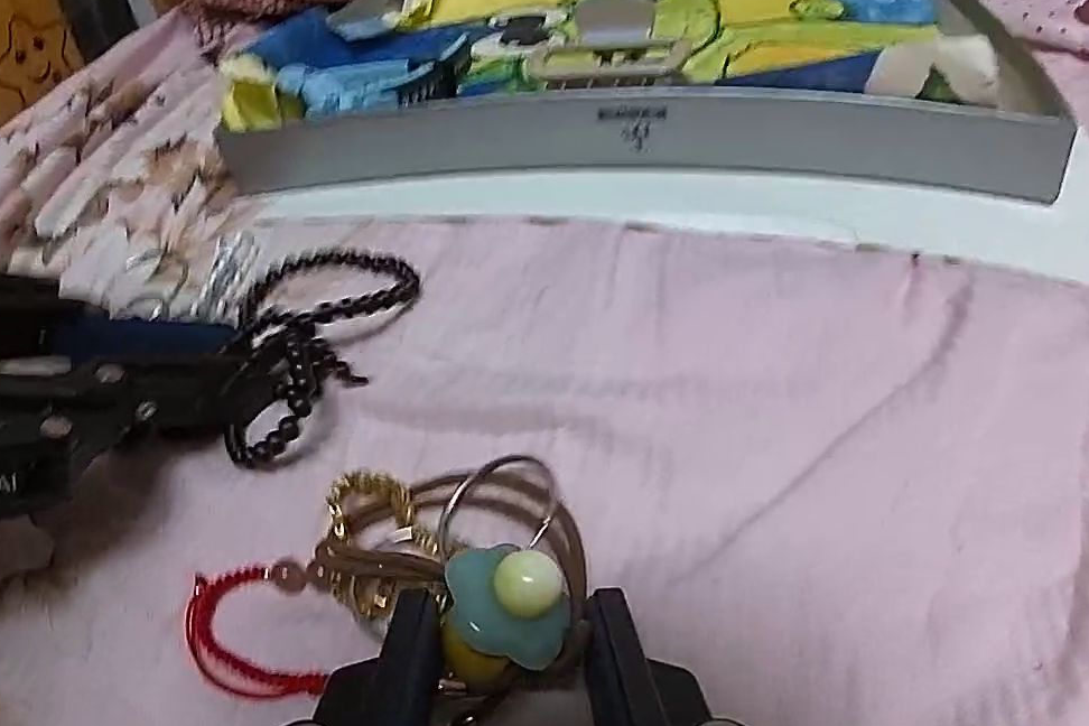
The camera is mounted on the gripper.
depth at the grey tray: 21.1 centimeters.
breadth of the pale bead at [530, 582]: 1.2 centimeters.
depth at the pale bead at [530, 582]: 11.1 centimeters.
